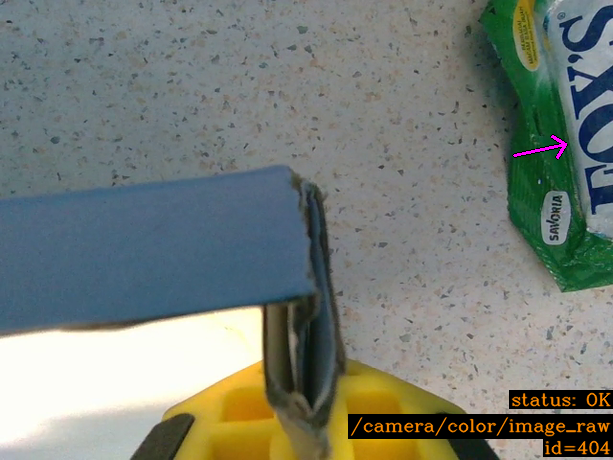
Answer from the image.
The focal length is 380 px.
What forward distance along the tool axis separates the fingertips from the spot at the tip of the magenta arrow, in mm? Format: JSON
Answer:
{"estimate_mm": 79}
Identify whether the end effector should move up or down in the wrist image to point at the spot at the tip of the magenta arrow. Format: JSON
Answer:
{"estimate": "up"}
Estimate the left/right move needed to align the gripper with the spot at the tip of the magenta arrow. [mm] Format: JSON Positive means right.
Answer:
{"right_mm": 100}
